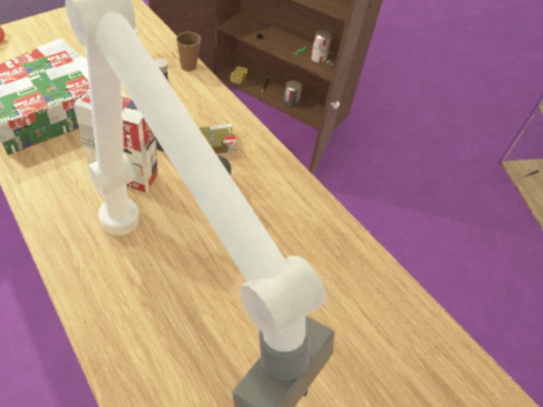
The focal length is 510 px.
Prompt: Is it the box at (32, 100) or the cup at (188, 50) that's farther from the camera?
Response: The cup

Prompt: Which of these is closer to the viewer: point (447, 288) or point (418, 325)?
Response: Point (418, 325)

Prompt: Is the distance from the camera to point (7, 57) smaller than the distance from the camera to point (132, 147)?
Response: No

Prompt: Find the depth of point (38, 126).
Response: ~114.5 cm

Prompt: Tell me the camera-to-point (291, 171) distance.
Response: ~120.9 cm

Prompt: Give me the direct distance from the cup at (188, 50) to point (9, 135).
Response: ~51.4 cm

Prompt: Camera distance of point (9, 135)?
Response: ~111.1 cm

